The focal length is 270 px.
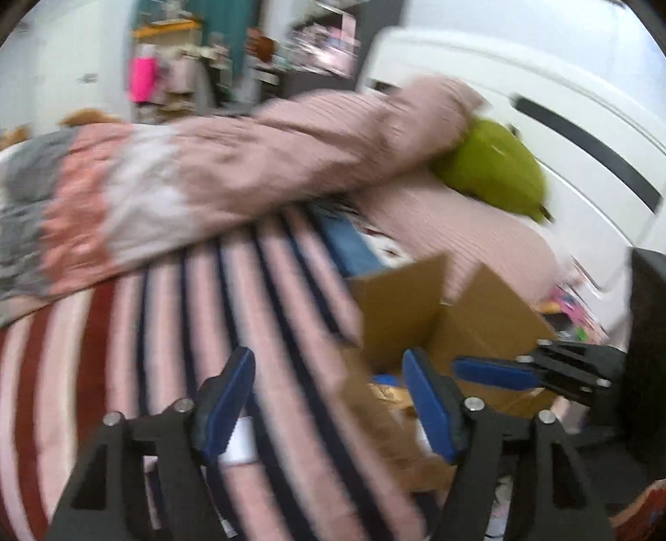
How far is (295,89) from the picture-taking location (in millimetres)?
1140

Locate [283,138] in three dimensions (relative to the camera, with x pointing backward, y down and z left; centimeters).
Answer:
(-46.6, -25.3, 9.4)

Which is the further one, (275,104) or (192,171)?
(275,104)

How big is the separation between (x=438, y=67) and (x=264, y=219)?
920 mm

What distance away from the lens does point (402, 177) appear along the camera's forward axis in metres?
0.620

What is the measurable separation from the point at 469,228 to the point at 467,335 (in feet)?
0.961

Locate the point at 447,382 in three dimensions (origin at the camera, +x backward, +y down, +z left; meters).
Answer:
(-0.092, 0.044, -0.045)

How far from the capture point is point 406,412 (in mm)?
290

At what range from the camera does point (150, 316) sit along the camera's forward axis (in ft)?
1.091

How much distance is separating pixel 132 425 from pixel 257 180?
0.437m

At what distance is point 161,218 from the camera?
1.271 feet

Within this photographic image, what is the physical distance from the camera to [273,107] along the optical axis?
56.7 cm

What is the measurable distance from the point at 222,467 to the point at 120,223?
15.89 inches

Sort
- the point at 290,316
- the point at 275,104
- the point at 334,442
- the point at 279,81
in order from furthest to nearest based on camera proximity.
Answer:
the point at 279,81
the point at 275,104
the point at 290,316
the point at 334,442

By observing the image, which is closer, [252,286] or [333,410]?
[333,410]

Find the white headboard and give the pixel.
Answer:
[572, 128]

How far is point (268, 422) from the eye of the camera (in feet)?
0.874

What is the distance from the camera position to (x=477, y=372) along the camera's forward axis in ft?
0.509

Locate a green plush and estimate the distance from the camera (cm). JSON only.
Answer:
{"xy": [492, 167], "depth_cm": 53.1}
